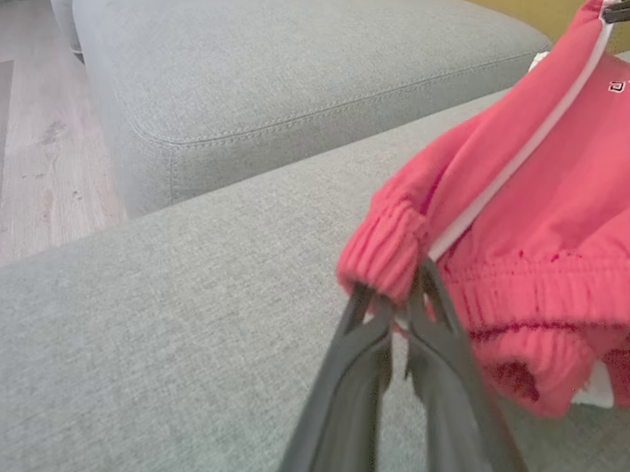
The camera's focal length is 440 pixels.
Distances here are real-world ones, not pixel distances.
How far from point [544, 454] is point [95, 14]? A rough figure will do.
0.92 m or so.
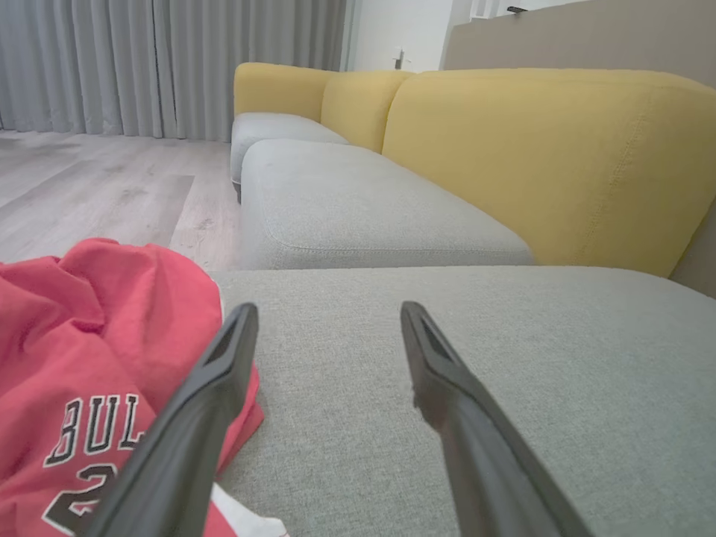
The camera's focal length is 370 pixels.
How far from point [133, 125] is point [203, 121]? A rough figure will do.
0.60 m or so.
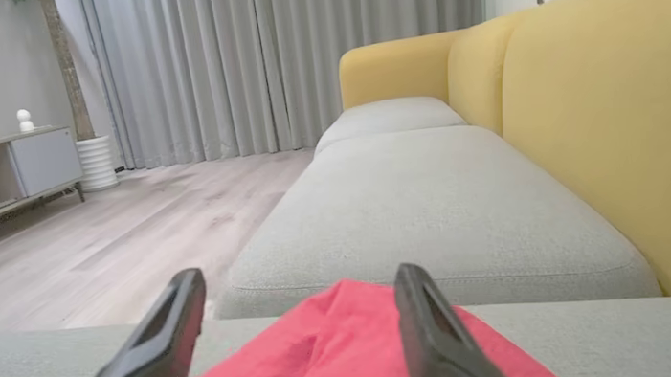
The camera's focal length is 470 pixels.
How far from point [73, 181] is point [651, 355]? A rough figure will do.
3.08 m or so.
